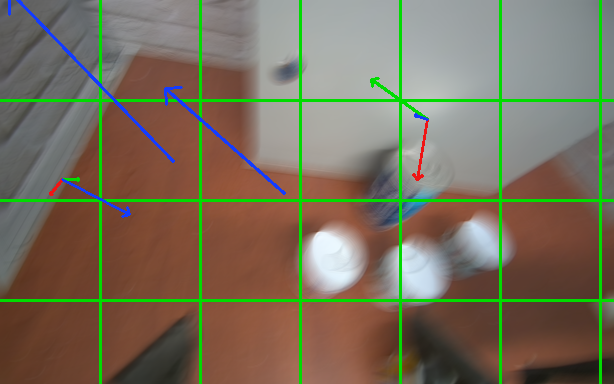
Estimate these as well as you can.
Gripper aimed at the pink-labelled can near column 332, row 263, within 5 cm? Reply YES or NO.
NO
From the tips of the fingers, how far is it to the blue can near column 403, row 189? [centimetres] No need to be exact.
26 cm
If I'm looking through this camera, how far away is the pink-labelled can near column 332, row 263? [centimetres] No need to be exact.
27 cm
